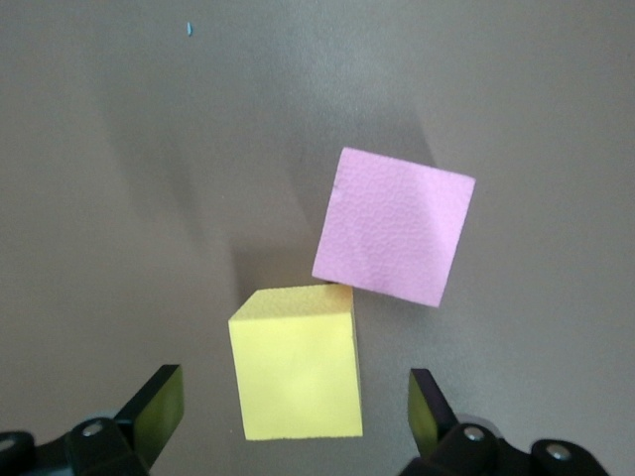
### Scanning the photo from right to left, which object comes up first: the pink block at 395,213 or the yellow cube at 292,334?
The pink block

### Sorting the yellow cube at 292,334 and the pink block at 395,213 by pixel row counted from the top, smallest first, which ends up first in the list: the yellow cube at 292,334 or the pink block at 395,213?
The pink block

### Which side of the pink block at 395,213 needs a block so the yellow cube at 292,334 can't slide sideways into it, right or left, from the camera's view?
Left

